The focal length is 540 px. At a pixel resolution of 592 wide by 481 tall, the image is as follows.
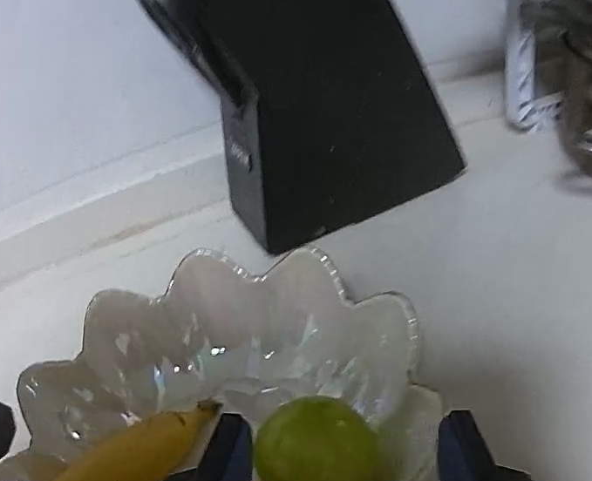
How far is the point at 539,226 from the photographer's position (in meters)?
0.349

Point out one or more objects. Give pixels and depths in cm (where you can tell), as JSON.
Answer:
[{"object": "green round fruit", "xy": [316, 453], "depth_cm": 18.9}, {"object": "scalloped glass bowl", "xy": [249, 295]}, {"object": "black knife block", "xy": [319, 77], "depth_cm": 31.6}, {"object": "banana", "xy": [127, 466], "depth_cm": 21.9}]

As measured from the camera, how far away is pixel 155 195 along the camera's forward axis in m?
0.436

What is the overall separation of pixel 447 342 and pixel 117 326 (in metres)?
0.181

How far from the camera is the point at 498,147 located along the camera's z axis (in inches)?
17.44

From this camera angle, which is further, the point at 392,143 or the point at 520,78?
the point at 520,78

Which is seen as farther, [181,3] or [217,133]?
[217,133]

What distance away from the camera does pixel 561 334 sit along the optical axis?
0.889 ft

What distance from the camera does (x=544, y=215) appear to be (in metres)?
0.358

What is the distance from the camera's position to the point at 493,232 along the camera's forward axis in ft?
1.163

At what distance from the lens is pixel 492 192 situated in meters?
0.392

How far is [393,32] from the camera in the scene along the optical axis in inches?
12.53

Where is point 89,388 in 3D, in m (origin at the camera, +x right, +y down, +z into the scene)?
(-0.108, 0.074, 0.256)

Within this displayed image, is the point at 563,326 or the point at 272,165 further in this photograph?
the point at 272,165

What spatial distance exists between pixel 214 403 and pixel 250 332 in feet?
0.138

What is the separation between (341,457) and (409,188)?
9.72 inches

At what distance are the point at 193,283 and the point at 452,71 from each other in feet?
1.073

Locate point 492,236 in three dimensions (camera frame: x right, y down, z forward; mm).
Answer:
(134, -4, 351)
